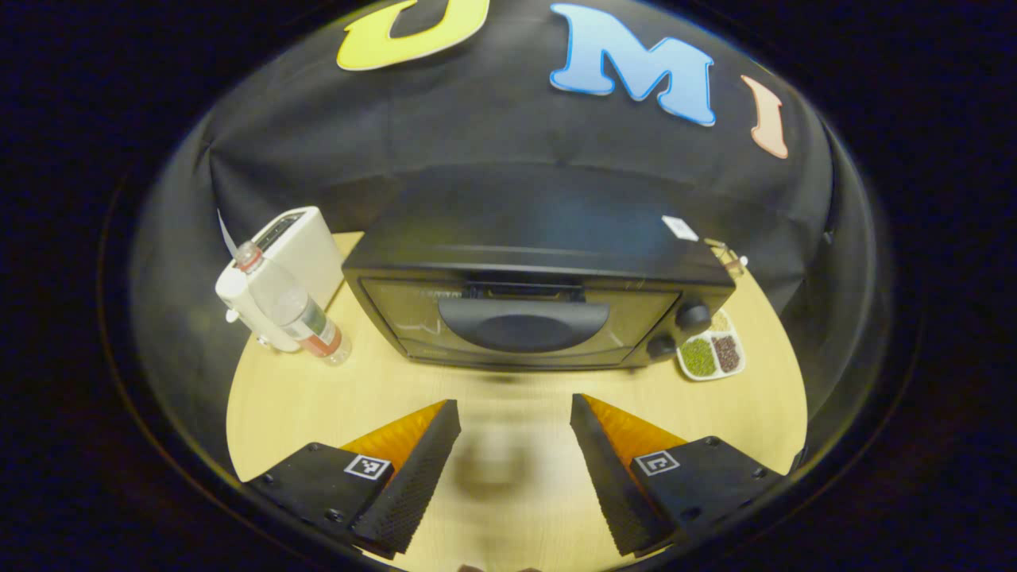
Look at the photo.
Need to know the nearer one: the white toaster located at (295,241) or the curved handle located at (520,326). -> The curved handle.
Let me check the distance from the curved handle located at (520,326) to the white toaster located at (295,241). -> About 36.9 cm.
